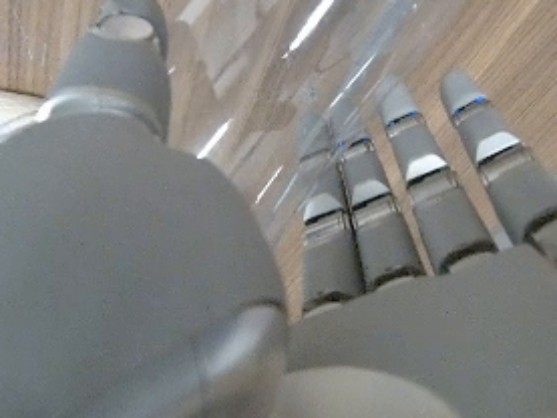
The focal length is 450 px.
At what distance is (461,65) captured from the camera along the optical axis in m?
0.34

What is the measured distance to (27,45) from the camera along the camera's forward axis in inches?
12.33

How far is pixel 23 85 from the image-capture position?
335 millimetres

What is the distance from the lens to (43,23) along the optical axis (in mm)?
302

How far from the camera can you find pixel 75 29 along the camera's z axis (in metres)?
0.31

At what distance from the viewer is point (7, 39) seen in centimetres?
31.0
